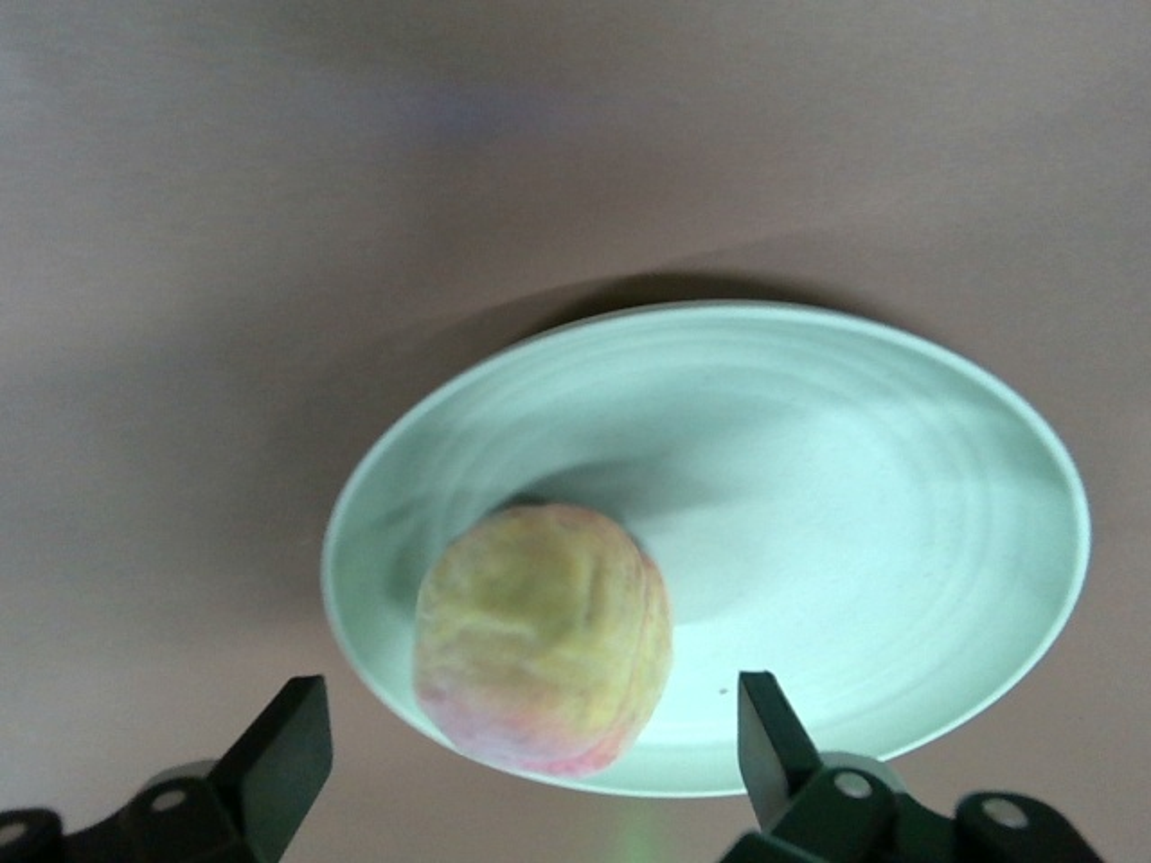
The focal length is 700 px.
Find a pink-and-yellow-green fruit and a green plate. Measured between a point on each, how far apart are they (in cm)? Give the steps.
Pink-and-yellow-green fruit: at (545, 639), depth ≈ 18.2 cm
Green plate: at (864, 524), depth ≈ 21.6 cm
Offset across the image ≈ 10.1 cm
Depth offset = 21.6 - 18.2 = 3.4 cm
Distance = √(offset across the image² + depth offset²) = √(10.1² + 3.4²) = 10.7 cm
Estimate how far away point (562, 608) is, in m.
0.185
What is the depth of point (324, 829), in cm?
37.6
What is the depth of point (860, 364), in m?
0.175
